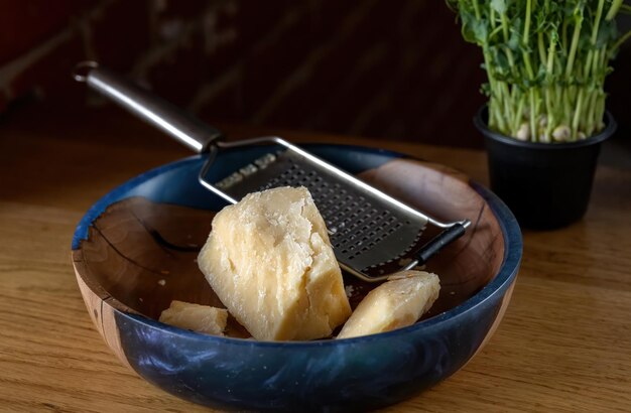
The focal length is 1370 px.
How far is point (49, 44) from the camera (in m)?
1.18
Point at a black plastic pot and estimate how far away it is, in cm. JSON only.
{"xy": [542, 175], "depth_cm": 96.1}
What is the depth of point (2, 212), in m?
1.02
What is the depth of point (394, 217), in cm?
92.0
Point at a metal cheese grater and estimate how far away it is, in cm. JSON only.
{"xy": [285, 164], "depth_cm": 97.2}
